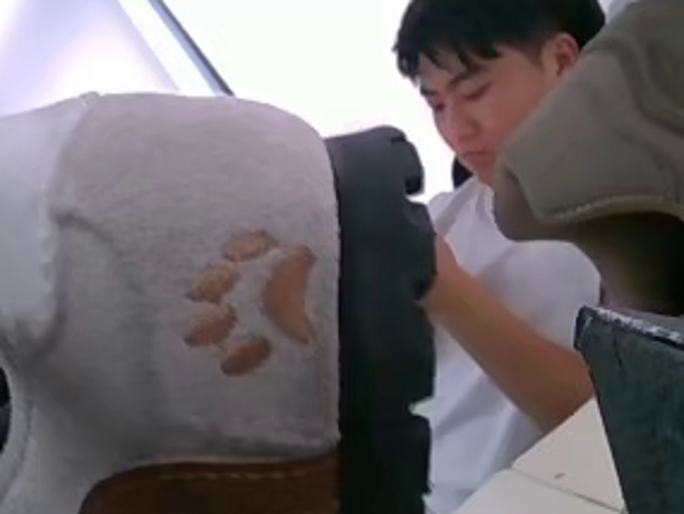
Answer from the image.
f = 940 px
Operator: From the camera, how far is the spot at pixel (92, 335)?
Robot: Roughly 108 millimetres
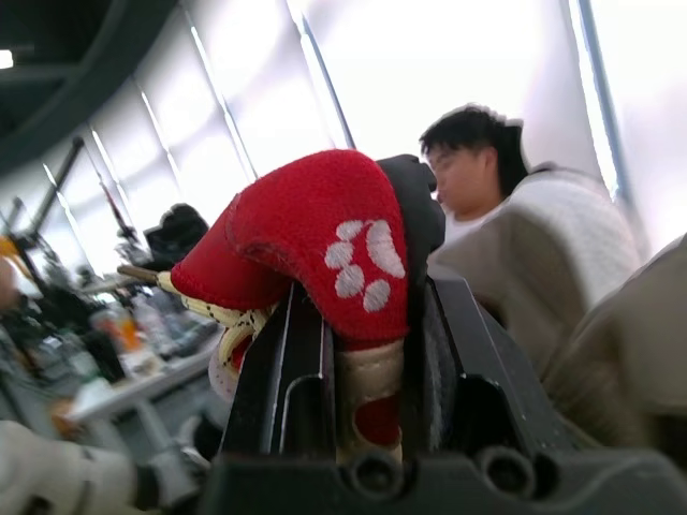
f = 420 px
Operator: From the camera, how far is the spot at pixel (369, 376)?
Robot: Roughly 72 millimetres
